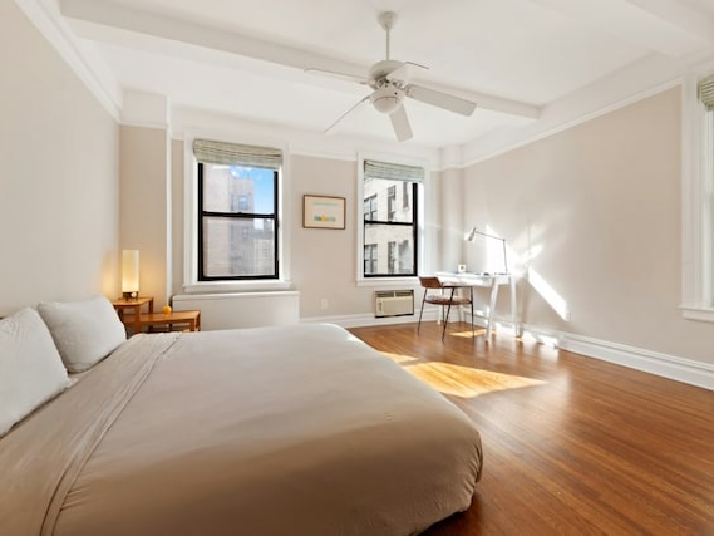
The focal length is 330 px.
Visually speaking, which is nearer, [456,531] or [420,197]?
[456,531]

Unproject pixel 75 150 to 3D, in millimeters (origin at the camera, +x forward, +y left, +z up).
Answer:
(2270, 2018, 844)

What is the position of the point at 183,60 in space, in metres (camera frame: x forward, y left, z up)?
(2.72, 1.47, 1.75)

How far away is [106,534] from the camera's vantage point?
2.28 ft

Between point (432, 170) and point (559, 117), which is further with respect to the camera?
point (432, 170)

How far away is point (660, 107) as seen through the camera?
2813 mm

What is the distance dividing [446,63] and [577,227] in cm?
206

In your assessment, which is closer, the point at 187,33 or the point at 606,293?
the point at 187,33

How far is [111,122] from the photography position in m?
2.96

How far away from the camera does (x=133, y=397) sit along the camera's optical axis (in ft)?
3.98

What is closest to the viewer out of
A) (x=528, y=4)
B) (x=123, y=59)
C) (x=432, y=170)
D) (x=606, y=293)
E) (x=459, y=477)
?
(x=459, y=477)

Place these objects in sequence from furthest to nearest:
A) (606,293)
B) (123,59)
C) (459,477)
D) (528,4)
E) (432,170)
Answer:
(432,170) > (606,293) > (123,59) > (528,4) > (459,477)

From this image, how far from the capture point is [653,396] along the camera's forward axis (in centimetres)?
240

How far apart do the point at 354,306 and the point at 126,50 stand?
3541mm

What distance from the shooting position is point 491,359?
317cm

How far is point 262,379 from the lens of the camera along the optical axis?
4.55ft

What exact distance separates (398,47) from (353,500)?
9.57ft

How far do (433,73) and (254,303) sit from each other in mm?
2930

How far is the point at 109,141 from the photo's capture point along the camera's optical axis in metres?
2.92

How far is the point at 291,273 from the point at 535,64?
326 centimetres

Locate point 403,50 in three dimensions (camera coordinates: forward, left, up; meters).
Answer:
(2.63, -0.36, 1.73)

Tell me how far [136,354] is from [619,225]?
389cm

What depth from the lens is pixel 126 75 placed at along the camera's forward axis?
2930 millimetres
